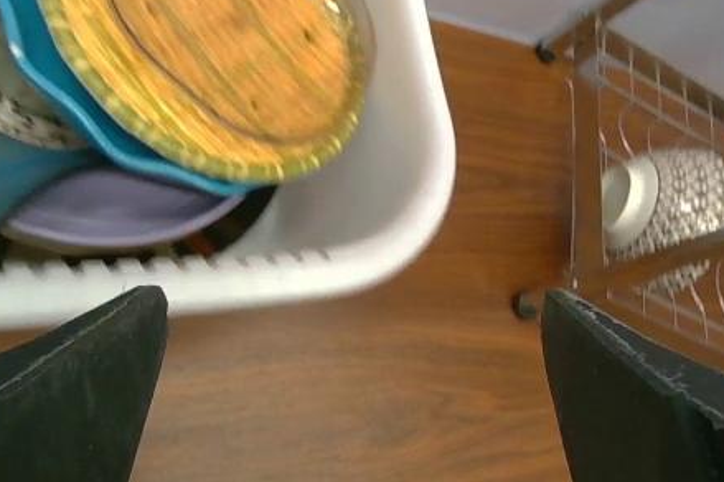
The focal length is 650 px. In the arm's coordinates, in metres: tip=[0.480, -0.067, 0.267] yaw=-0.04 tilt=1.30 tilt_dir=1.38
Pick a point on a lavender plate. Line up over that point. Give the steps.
Lavender plate: at (101, 208)
Going straight down, the gripper lands at: (149, 409)
Offset right in the image ≈ -0.047 m
Offset up in the image ≈ 0.081 m
Image right, in the arm's axes = (cos(yaw), sin(yaw)) = (cos(-0.04), sin(-0.04)) = (0.999, -0.040)
Image up, in the arm's axes = (-sin(yaw), cos(yaw)) = (0.040, 0.999)
Move = offset right × image right + offset up × image up = -0.047 × (0.999, -0.040) + 0.081 × (0.040, 0.999) = (-0.044, 0.083) m
Goal = tip + move = (0.480, -0.067) + (-0.044, 0.083) = (0.436, 0.016) m
Distance to move = √((-0.044)² + 0.083²) = 0.094 m
Lined up before the move (within 0.02 m)? 0.094 ≥ 0.02, so no
